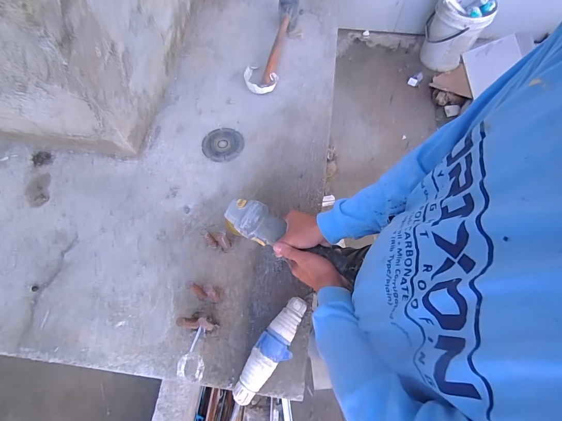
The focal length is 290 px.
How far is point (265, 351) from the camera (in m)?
0.52
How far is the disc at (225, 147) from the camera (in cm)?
75.4
